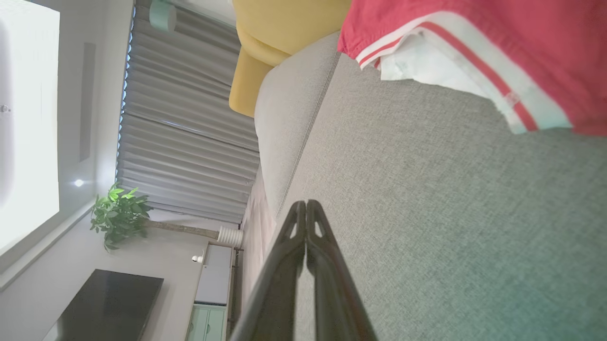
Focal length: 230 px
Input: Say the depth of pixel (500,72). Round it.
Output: 10 centimetres
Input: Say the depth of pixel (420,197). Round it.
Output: 15 centimetres
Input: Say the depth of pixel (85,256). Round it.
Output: 261 centimetres
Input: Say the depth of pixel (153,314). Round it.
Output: 234 centimetres
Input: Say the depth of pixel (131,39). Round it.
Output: 284 centimetres
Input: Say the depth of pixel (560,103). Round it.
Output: 8 centimetres
